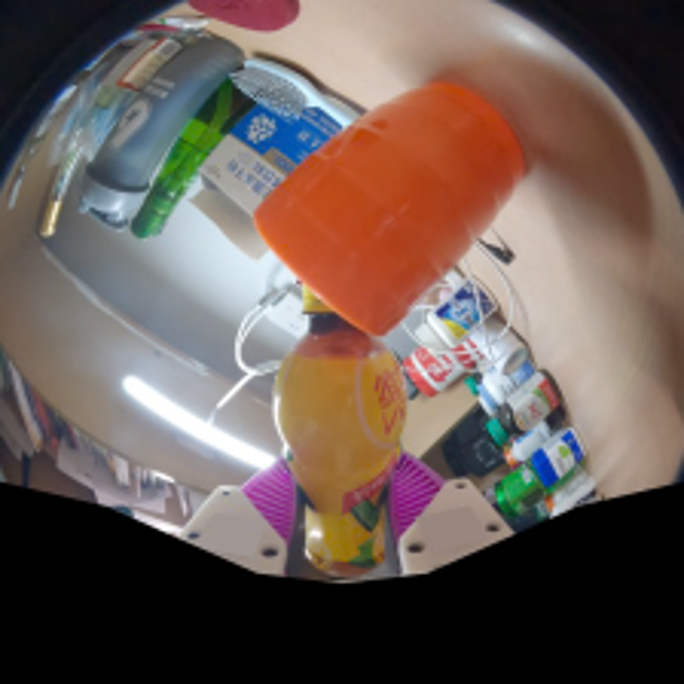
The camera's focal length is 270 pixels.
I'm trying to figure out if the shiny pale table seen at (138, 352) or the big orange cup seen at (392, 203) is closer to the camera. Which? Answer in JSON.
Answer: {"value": "big orange cup"}
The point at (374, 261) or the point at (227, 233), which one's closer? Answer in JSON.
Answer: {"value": "point at (374, 261)"}
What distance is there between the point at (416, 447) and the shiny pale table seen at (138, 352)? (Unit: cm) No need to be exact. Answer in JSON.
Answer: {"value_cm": 57}
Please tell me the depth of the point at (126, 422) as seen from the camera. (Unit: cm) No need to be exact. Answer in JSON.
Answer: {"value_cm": 27}
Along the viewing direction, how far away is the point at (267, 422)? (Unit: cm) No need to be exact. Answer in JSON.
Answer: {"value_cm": 53}
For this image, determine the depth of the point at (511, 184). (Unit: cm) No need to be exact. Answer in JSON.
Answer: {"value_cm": 7}
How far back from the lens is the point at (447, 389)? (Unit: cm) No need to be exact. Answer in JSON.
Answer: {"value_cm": 53}
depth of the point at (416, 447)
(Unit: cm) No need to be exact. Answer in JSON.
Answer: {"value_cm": 51}
